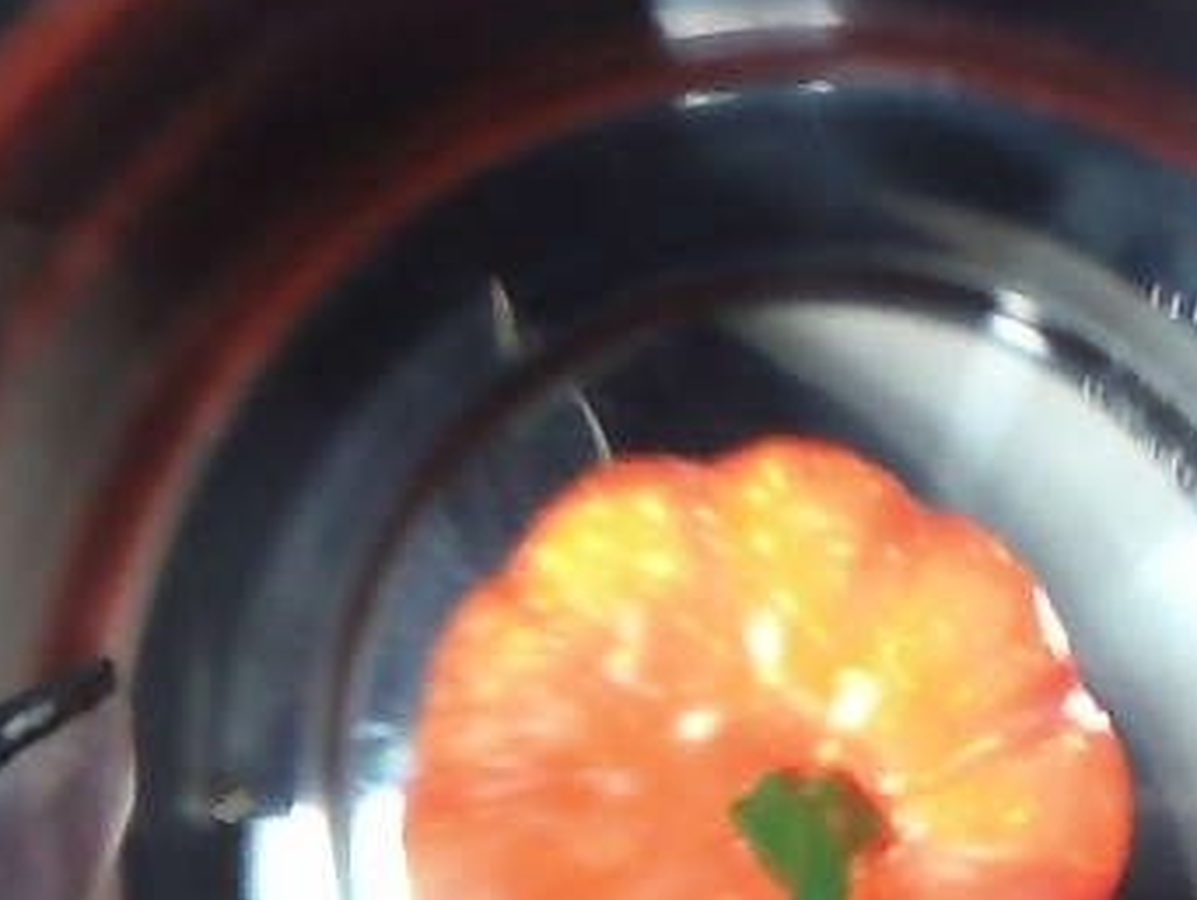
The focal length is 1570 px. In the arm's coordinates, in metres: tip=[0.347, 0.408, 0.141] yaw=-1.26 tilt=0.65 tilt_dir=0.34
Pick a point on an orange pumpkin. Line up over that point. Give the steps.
Orange pumpkin: at (628, 758)
Where the gripper would land: (685, 713)
Error right in the image ~ -0.004 m
Error up in the image ~ -0.004 m
Image right, in the arm's axes = (cos(yaw), sin(yaw)) = (cos(-1.26), sin(-1.26)) = (0.306, -0.952)
Image up, in the arm's axes = (-sin(yaw), cos(yaw)) = (0.952, 0.306)
Move = error right * image right + error up * image up = -0.004 * (0.306, -0.952) + (-0.004) * (0.952, 0.306) = (-0.005, 0.003) m
Goal = tip + move = (0.347, 0.408) + (-0.005, 0.003) = (0.342, 0.411) m
Distance to move = sqrt((-0.005)**2 + 0.003**2) = 0.006 m
Lined up before the move (within 0.02 m)? 0.006 < 0.02, so yes
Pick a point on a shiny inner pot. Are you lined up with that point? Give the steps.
Shiny inner pot: at (694, 89)
Where the gripper would land: (685, 713)
Error right in the image ~ 0.000 m
Error up in the image ~ 0.086 m
Image right, in the arm's axes = (cos(yaw), sin(yaw)) = (cos(-1.26), sin(-1.26)) = (0.306, -0.952)
Image up, in the arm's axes = (-sin(yaw), cos(yaw)) = (0.952, 0.306)
Move = error right * image right + error up * image up = 0.000 * (0.306, -0.952) + 0.086 * (0.952, 0.306) = (0.082, 0.026) m
Goal = tip + move = (0.347, 0.408) + (0.082, 0.026) = (0.429, 0.434) m
Distance to move = sqrt(0.082**2 + 0.026**2) = 0.086 m
Lined up (within 0.02 m)? 0.086 >= 0.02, so no
